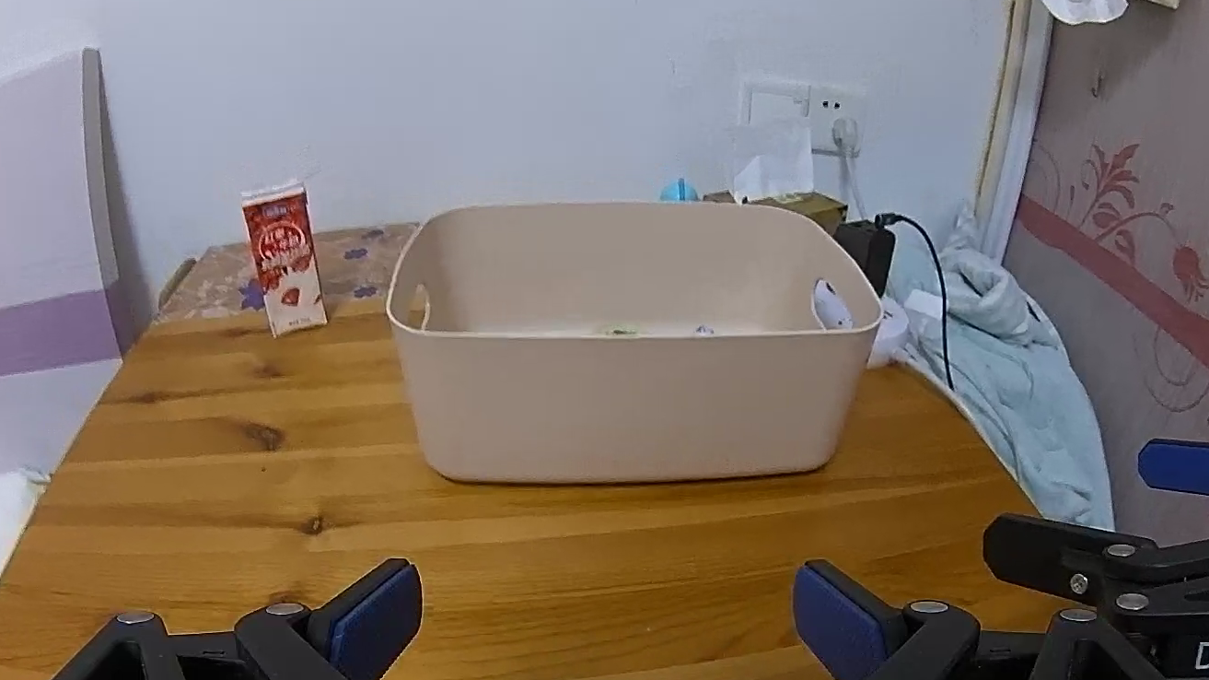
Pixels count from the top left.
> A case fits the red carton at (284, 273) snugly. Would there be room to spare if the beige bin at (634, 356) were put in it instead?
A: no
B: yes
A
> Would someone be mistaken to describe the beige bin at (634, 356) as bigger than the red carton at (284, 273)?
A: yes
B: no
B
